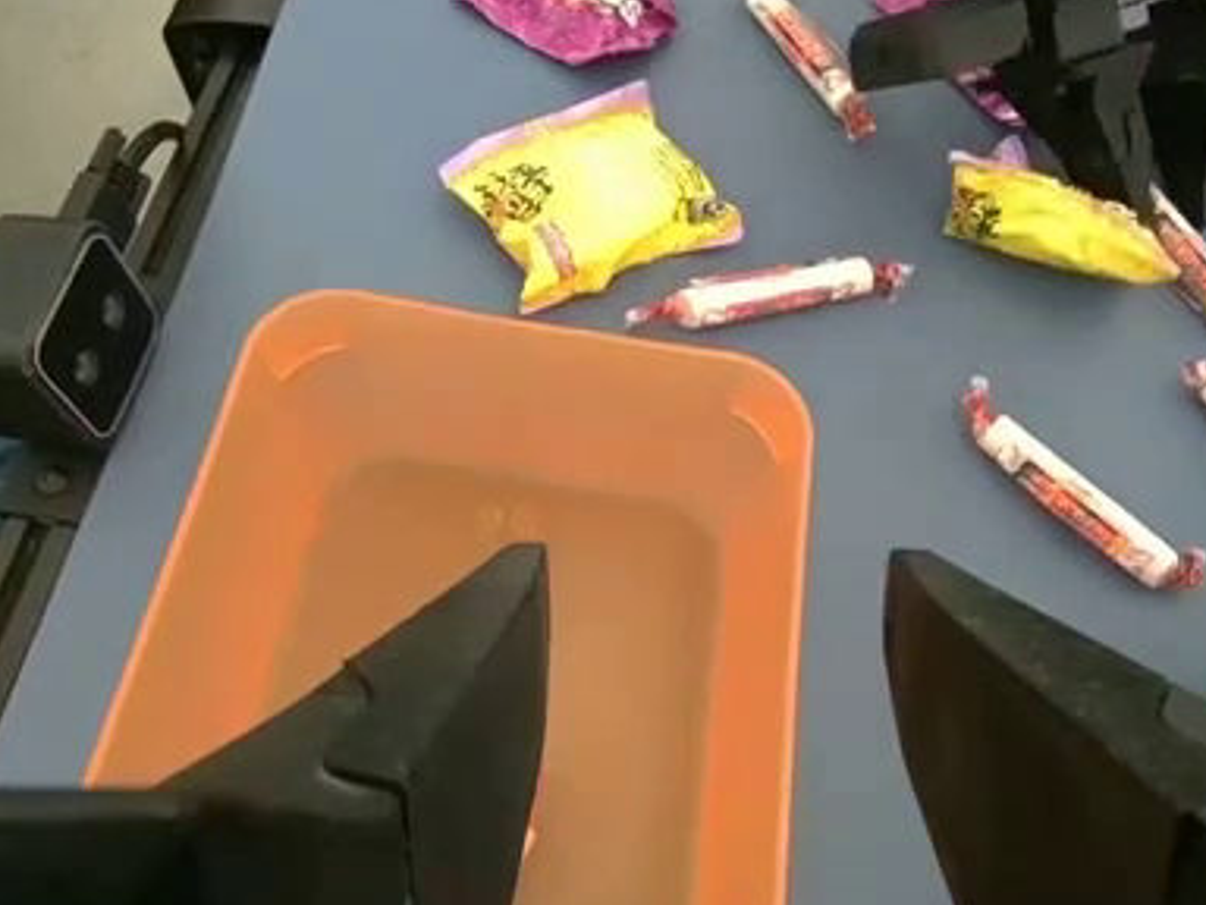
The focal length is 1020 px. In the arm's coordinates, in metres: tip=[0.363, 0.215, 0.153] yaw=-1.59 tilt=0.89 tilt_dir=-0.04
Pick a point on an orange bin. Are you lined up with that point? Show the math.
Orange bin: pixel (532, 375)
Where the gripper would land, going straight down: (662, 815)
Error right in the image ≈ -0.033 m
Error up in the image ≈ 0.090 m
Image right, in the arm's axes = (cos(yaw), sin(yaw)) = (cos(-1.59), sin(-1.59)) = (-0.019, -1.000)
Image up, in the arm's axes = (-sin(yaw), cos(yaw)) = (1.000, -0.019)
Move = error right × image right + error up × image up = -0.033 × (-0.019, -1.000) + 0.090 × (1.000, -0.019) = (0.091, 0.031) m
New position = tip + move = (0.363, 0.215) + (0.091, 0.031) = (0.454, 0.246) m
Distance to move = √(0.091² + 0.031²) = 0.096 m
Lined up (within 0.02 m)? 0.096 ≥ 0.02, so no
